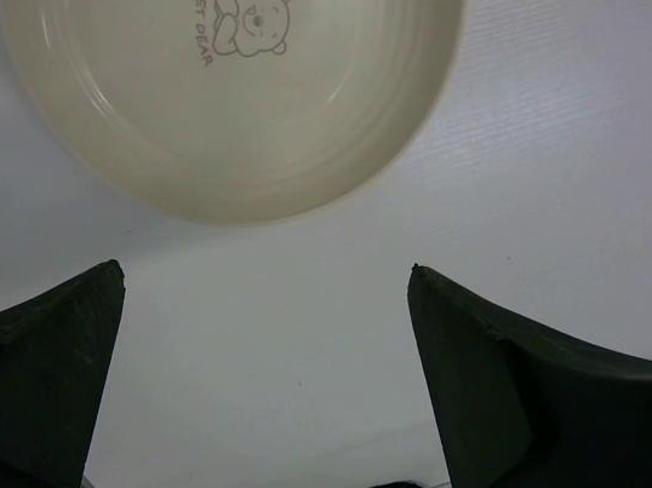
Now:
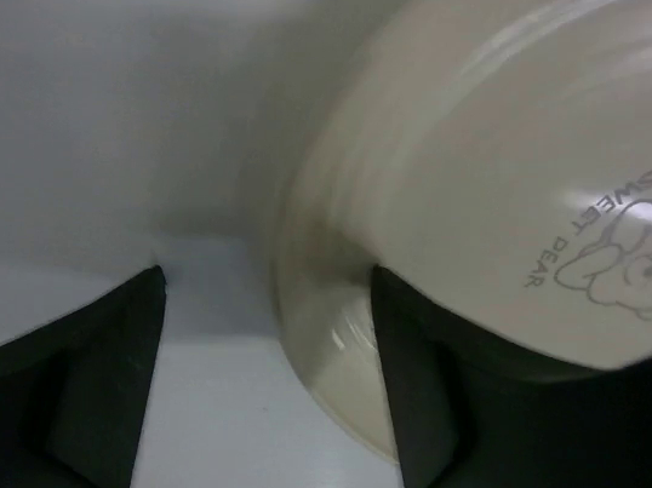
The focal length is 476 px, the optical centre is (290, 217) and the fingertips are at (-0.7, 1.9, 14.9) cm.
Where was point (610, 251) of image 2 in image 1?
[227, 19]
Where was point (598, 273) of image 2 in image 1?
[233, 36]
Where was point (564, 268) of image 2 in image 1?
[214, 42]
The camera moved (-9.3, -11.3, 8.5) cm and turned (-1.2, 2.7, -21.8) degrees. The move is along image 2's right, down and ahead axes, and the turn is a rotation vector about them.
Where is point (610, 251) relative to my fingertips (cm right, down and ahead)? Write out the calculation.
Match in image 1: (227, 19)
Lens distortion: small
Without the rotation = (227, 19) rotated by (1.2, -2.7, 21.8) degrees = (285, -7)
Shift in x = 285 − 610 = -325 px
Pixels from centre = 285 − 290 = -5 px
Depth = (focal length × move right − pixels from centre × move ahead) / shift = (476 × (-9.3) − (-5) × 8.5) / (-325) = (-4426.8 − (-42.5)) / (-325) = -4384.3 / (-325) = 13.5 cm
Right of the camera = (x − centre x) × depth / focal length = (610 − 290) × 13.5 / 476 = 9.1 cm
Down from the camera = (y − centre y) × depth / focal length = (251 − 217) × 13.5 / 476 = 1.0 cm
Offset = (right, down, depth) − fingertips = (9.1, 1.0, 13.5) − (-0.7, 1.9, 14.9) = (9.8, -0.9, -1.4) cm
Between the fingers? no
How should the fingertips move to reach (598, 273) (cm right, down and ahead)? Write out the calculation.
Match in image 1: (233, 36)
Lens distortion: small
Without the rotation = (233, 36) rotated by (1.2, -2.7, 21.8) degrees = (284, 12)
Shift in x = 284 − 598 = -314 px
Pixels from centre = 284 − 290 = -6 px
Depth = (focal length × move right − pixels from centre × move ahead) / shift = (476 × (-9.3) − (-6) × 8.5) / (-314) = (-4426.8 − (-51)) / (-314) = -4375.8 / (-314) = 13.9 cm
Right of the camera = (x − centre x) × depth / focal length = (598 − 290) × 13.9 / 476 = 9.0 cm
Down from the camera = (y − centre y) × depth / focal length = (273 − 217) × 13.9 / 476 = 1.6 cm
Offset = (right, down, depth) − fingertips = (9.0, 1.6, 13.9) − (-0.7, 1.9, 14.9) = (9.7, -0.3, -1.0) cm
Between the fingers? no
